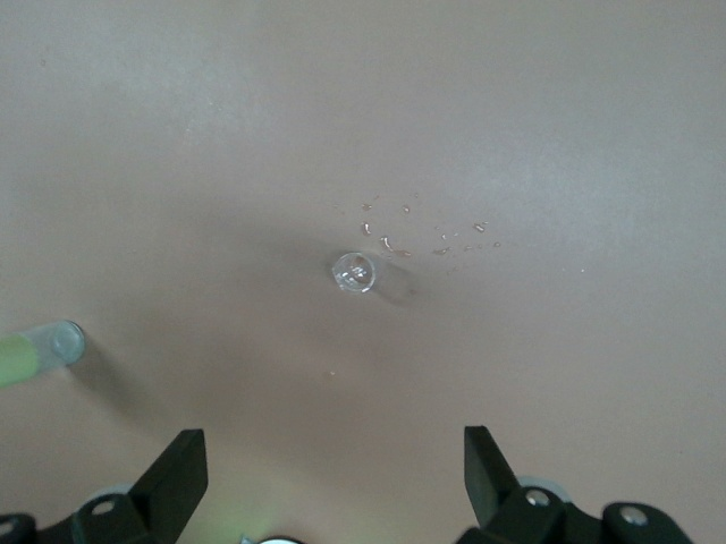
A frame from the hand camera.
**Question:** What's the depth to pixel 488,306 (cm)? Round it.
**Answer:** In camera coordinates, pixel 488,306 has a depth of 57 cm.

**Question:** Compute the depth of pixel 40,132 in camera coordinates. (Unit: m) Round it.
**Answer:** In this image, the depth of pixel 40,132 is roughly 0.68 m.

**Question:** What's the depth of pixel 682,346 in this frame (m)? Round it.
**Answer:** The camera sees pixel 682,346 at a depth of 0.52 m.

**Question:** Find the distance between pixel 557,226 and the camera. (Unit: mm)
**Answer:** Pixel 557,226 lies at roughly 536 mm from the camera.

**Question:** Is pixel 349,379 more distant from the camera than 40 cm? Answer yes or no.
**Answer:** yes

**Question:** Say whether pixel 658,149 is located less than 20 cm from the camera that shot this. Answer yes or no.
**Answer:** no

